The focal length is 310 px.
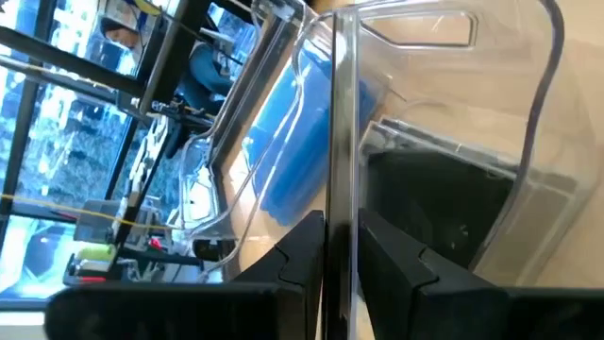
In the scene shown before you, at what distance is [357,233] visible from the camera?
0.097 meters

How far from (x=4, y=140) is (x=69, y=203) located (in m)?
0.864

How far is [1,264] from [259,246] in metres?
4.344

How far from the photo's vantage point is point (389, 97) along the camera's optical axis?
0.918 ft

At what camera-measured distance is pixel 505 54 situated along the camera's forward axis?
0.663 feet

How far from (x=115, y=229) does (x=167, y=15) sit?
6.057ft

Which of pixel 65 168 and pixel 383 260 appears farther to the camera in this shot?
pixel 65 168

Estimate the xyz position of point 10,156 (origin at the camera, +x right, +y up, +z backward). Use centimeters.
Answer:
(-278.5, 15.8, -286.3)

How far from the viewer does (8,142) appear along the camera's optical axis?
9.166 feet

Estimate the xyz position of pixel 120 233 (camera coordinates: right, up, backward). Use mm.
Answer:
(-1265, -417, -2079)

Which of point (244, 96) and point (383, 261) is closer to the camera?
point (383, 261)

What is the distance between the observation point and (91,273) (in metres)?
2.204

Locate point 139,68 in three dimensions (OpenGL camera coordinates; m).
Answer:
(-0.457, 0.289, -0.837)

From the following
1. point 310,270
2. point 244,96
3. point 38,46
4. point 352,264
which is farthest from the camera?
point 38,46

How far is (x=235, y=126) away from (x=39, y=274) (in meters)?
4.216

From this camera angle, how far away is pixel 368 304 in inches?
3.48

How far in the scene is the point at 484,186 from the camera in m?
0.178

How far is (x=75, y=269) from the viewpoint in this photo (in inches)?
86.19

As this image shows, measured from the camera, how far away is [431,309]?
0.049m

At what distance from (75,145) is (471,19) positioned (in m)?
3.713

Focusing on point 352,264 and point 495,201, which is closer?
point 352,264

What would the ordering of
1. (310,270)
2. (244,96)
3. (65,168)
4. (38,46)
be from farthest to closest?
1. (65,168)
2. (38,46)
3. (244,96)
4. (310,270)

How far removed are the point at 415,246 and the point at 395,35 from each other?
0.272 m
